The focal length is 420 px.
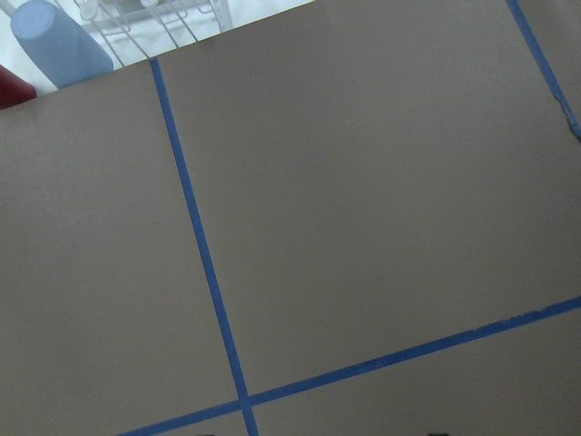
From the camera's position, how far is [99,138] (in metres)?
0.482

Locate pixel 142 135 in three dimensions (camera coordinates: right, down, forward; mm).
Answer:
(-168, -96, 477)

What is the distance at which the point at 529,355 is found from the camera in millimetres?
401

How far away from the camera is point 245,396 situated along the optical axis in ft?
1.377

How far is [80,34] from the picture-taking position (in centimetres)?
47.7

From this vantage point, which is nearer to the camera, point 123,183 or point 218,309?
point 218,309

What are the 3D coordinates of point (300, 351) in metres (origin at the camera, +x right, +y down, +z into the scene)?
(0.010, 0.130, 0.422)

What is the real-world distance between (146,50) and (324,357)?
42.2 centimetres

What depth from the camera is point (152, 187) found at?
1.528ft

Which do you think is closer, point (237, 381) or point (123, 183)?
point (237, 381)

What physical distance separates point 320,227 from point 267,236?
5.6cm

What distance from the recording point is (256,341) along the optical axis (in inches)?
16.83

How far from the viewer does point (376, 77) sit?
461 millimetres

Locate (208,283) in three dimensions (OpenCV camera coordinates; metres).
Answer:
(-0.086, 0.066, 0.442)

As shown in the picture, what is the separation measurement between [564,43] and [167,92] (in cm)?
43.6

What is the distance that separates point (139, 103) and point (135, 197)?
111 mm

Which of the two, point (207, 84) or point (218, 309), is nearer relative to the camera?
point (218, 309)

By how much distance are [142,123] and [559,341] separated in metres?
0.487

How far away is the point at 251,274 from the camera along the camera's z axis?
1.440ft

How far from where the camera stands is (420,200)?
0.434 meters

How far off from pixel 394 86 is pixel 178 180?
0.841 feet
